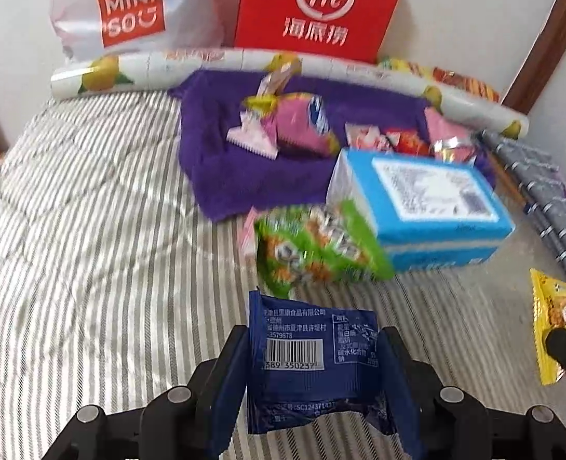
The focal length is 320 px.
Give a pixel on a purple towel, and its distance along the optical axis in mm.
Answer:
(226, 162), 243 mm

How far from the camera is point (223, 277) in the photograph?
22.2 cm

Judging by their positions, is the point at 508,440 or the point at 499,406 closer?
the point at 508,440

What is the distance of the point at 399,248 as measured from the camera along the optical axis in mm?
220

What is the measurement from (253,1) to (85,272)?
393mm

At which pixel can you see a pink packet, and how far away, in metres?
[299, 126], 0.254 metres

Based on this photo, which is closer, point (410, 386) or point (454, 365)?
point (410, 386)

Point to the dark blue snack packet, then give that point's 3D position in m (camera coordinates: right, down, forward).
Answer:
(312, 359), at (0.010, 0.046, 0.107)

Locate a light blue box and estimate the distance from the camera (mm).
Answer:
[423, 209], 219 mm

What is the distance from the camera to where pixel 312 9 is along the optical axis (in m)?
0.378

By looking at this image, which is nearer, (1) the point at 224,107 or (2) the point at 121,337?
(2) the point at 121,337

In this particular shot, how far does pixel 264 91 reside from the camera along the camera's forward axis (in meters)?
0.289

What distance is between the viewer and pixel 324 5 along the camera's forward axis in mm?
374

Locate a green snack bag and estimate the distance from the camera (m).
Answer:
(320, 250), 0.180 m

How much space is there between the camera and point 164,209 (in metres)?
0.255

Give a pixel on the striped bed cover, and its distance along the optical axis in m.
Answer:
(76, 255), 0.210 m

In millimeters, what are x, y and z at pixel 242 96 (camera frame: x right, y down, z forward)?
(-55, -170, 383)

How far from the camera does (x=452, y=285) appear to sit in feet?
0.820

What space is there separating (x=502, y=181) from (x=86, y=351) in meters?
0.542

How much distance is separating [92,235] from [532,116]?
923 mm

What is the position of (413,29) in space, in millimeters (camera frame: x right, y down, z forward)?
(246, -408, 510)

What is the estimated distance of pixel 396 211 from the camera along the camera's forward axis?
212 millimetres

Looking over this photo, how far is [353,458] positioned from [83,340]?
184 mm
